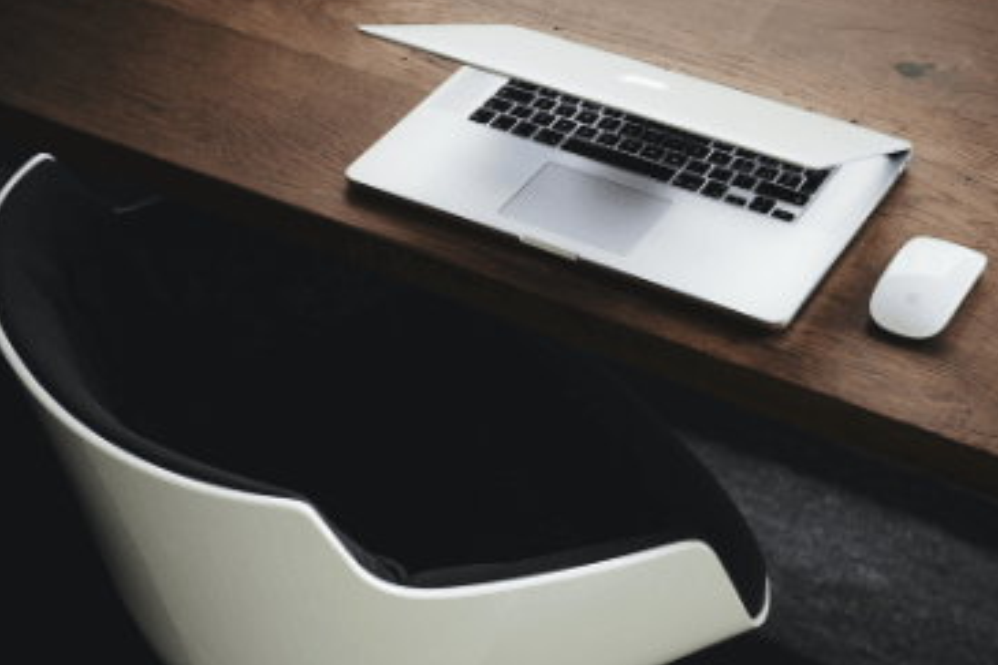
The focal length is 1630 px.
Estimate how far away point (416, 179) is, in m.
1.219
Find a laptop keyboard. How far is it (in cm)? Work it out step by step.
Position in the image: (652, 149)
Edge pixels: (485, 102), (813, 195)
Size in the image = √((813 - 485)² + (195 - 102)²) = 341 px
Physical size ≈ 25.9 cm
Depth = focal length · physical size / size in the image = 1630 · 25.9 / 341 = 123.8 cm
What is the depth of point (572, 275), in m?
1.168
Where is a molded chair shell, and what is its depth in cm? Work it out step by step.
Position in the image: (354, 622)
Edge pixels: (91, 524), (753, 628)
Size in the image = √((753 - 91)² + (628 - 524)²) = 670 px
Physical size ≈ 43.0 cm
Depth = focal length · physical size / size in the image = 1630 · 43.0 / 670 = 104.6 cm
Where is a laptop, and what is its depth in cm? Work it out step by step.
Position in the image: (632, 168)
Edge pixels: (403, 119), (862, 223)
Size in the image = √((862 - 403)² + (223 - 119)²) = 471 px
Physical size ≈ 34.5 cm
Depth = focal length · physical size / size in the image = 1630 · 34.5 / 471 = 119.4 cm
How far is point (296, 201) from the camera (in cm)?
122.6
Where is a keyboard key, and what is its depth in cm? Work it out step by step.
Position in the image: (619, 160)
Edge pixels: (564, 143), (673, 173)
Size in the image = √((673 - 564)² + (173 - 143)²) = 113 px
Physical size ≈ 8.6 cm
Depth = focal length · physical size / size in the image = 1630 · 8.6 / 113 = 124.1 cm
